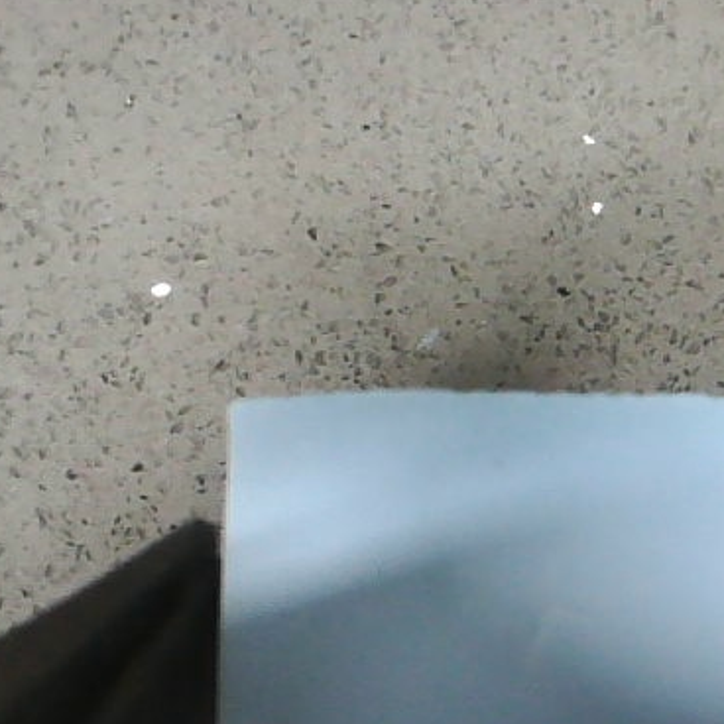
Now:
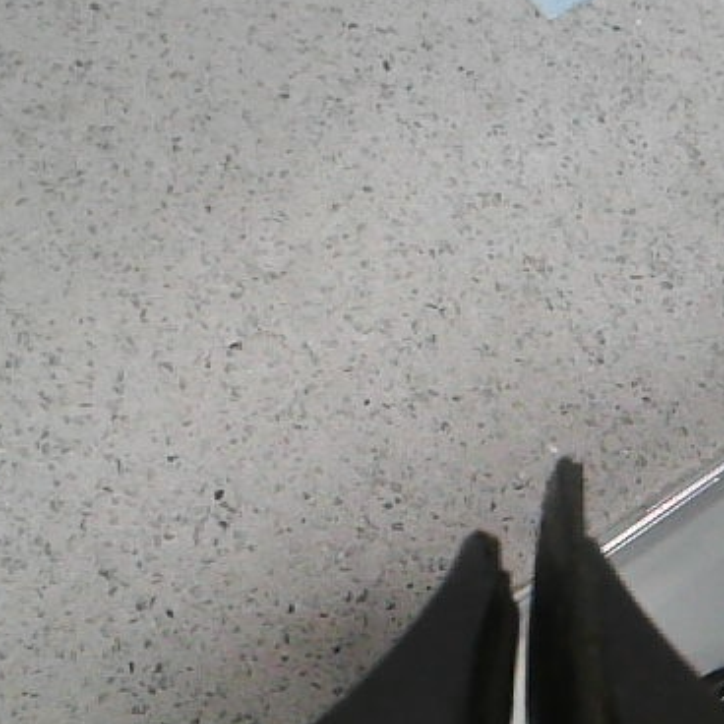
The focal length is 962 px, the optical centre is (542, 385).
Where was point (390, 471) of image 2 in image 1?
out of view
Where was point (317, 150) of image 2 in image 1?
out of view
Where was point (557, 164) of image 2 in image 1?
out of view
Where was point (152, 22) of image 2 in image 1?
out of view
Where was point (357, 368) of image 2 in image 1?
out of view
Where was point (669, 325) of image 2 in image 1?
out of view
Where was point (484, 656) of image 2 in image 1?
on the gripper
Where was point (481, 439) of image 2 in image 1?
out of view
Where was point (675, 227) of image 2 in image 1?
out of view
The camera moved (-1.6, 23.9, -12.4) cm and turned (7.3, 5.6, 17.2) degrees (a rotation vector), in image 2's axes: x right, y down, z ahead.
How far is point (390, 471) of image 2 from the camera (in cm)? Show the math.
Same point in image 1: out of view, so can't triangulate
Estimated depth ≈ 26.1 cm
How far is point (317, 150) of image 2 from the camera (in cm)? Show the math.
Same point in image 1: out of view, so can't triangulate
Estimated depth ≈ 29.1 cm
